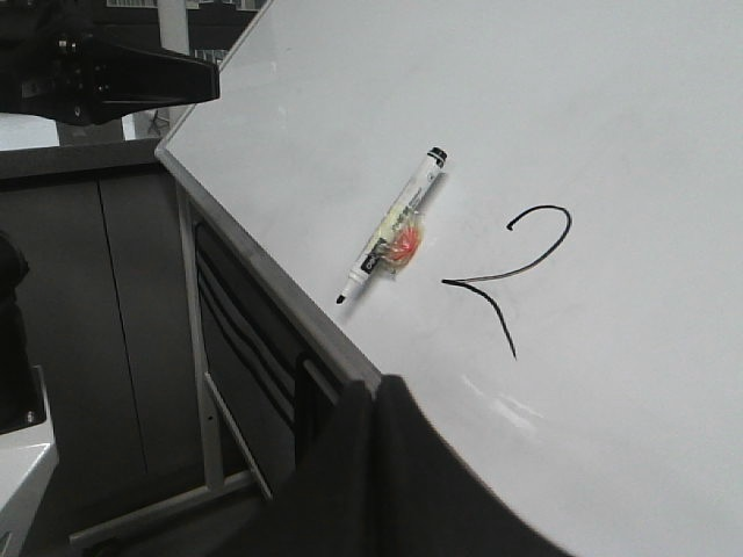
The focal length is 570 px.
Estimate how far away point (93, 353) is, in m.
1.041
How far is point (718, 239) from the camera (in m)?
0.288
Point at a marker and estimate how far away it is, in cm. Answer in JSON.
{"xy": [409, 200], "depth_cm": 41.8}
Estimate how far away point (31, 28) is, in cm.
31.0
